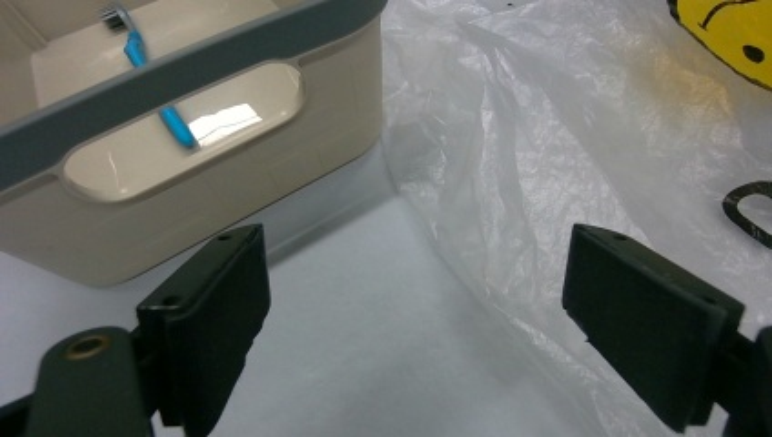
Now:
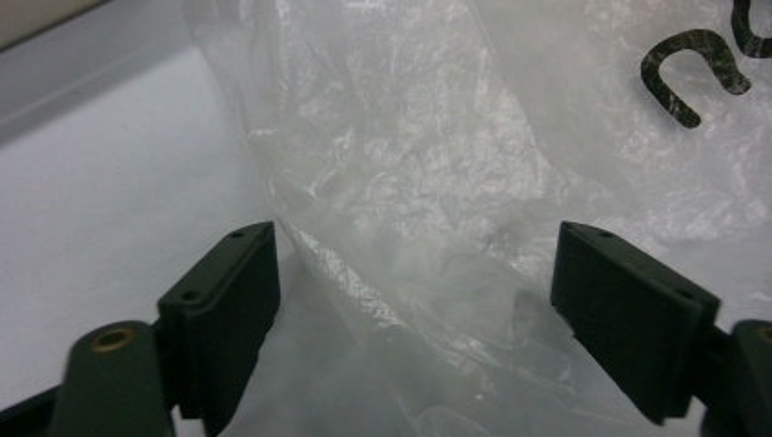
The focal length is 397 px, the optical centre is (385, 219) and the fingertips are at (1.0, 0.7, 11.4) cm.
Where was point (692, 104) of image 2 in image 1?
[770, 231]
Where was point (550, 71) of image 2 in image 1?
[654, 210]
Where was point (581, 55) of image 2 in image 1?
[676, 197]
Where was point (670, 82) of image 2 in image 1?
[749, 216]
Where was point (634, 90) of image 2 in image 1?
[721, 221]
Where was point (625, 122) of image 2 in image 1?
[719, 245]
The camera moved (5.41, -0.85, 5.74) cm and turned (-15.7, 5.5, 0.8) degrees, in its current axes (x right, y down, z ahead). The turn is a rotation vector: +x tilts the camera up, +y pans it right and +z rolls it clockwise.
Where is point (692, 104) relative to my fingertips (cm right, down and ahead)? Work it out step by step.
Match in image 1: (770, 231)
Lens distortion: small
Without the rotation = (770, 231) rotated by (15.7, -5.5, -0.8) degrees = (712, 119)
Parallax in x = 712 - 692 = 20 px
Pixels from centre = 712 - 385 = 327 px
Depth = (focal length × move right - pixels from centre × move ahead) / parallax = (397 × 5.41 - 327 × 5.74) / 20 = (2147.77 - 1876.98) / 20 = 270.79 / 20 = 13.5 cm
Right of the camera ≈ 10.6 cm
Down from the camera ≈ -3.9 cm
From the fingertips = (right, down, depth) - fingertips = (10.6, -3.9, 13.5) - (1.0, 0.7, 11.4) = (9.6, -4.6, 2.1) cm
Between the fingers? no
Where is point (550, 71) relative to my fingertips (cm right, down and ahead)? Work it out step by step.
Match in image 1: (654, 210)
Lens distortion: small
Without the rotation = (654, 210) rotated by (15.7, -5.5, -0.8) degrees = (611, 98)
Parallax in x = 611 - 550 = 61 px
Pixels from centre = 611 - 385 = 226 px
Depth = (focal length × move right - pixels from centre × move ahead) / parallax = (397 × 5.41 - 226 × 5.74) / 61 = (2147.77 - 1297.24) / 61 = 850.53 / 61 = 13.9 cm
Right of the camera = (x - centre x) × depth / focal length = (550 - 385) × 13.9 / 397 = 5.8 cm
Down from the camera = (y - centre y) × depth / focal length = (71 - 219) × 13.9 / 397 = -5.2 cm
From the fingertips = (right, down, depth) - fingertips = (5.8, -5.2, 13.9) - (1.0, 0.7, 11.4) = (4.8, -5.9, 2.5) cm
Between the fingers? no
